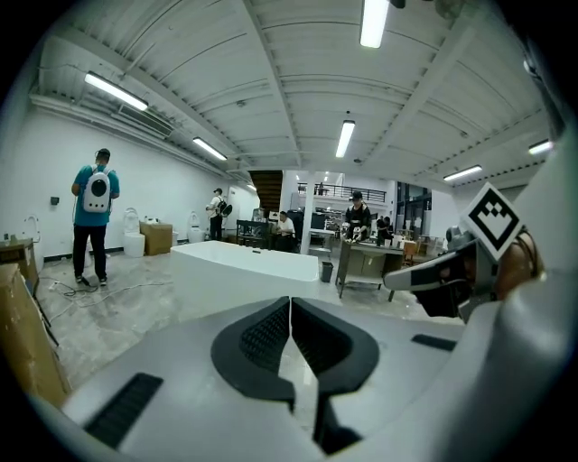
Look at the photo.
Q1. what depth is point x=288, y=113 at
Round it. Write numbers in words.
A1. One hundred ninety-two centimetres

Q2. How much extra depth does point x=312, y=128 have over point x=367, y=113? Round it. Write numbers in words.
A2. Seventy-three centimetres

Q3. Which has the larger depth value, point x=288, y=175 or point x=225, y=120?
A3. Point x=288, y=175

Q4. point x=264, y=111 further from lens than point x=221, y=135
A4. Nope

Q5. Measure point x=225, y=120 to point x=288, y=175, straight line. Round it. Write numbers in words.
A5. Two hundred ninety-four centimetres

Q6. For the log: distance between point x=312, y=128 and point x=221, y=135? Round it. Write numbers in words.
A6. Two hundred twelve centimetres

